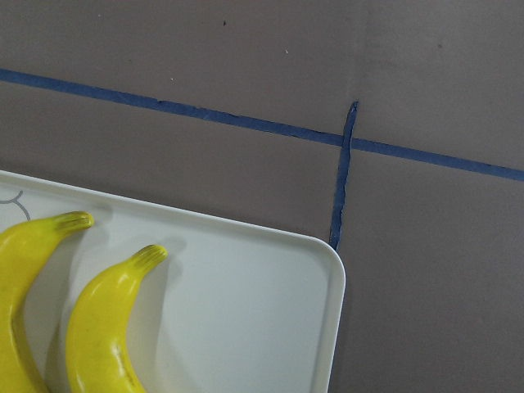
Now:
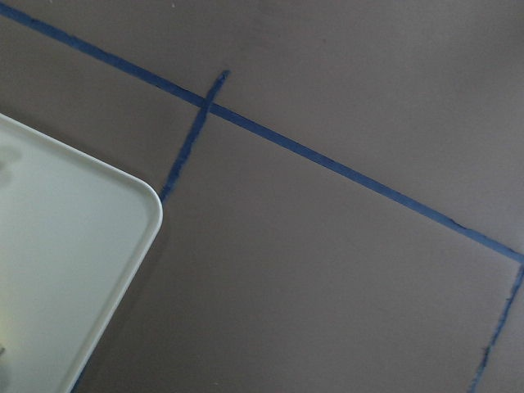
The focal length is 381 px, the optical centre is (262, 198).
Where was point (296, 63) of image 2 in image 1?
[420, 76]
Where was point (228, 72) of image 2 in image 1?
[357, 103]
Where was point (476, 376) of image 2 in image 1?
out of view
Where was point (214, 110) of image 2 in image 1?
[356, 146]
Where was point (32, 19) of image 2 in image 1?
[158, 103]
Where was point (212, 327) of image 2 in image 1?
[423, 380]
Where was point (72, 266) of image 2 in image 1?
[263, 350]
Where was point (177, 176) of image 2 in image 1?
[340, 223]
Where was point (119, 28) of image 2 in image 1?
[243, 89]
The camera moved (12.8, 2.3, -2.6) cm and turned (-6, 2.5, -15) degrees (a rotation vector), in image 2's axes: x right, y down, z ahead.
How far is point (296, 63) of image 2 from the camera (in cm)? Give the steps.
Same point in image 1: (420, 76)
Lens distortion: small
With the camera's turn undone = (420, 76) rotated by (6, -2.5, 15) degrees = (438, 78)
Shift in x = 438 - 296 = 142 px
Pixels from centre = 438 - 262 = 176 px
Depth = (focal length * move right - pixels from centre * move ahead) / shift = (381 * 12.8 - 176 * (-2.6)) / 142 = (4876.8 - (-457.6)) / 142 = 5334.4 / 142 = 37.6 cm
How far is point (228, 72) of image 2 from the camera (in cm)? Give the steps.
Same point in image 1: (357, 103)
Lens distortion: small
With the camera's turn undone = (357, 103) rotated by (6, -2.5, 15) degrees = (369, 88)
Shift in x = 369 - 228 = 141 px
Pixels from centre = 369 - 262 = 107 px
Depth = (focal length * move right - pixels from centre * move ahead) / shift = (381 * 12.8 - 107 * (-2.6)) / 141 = (4876.8 - (-278.2)) / 141 = 5155 / 141 = 36.6 cm
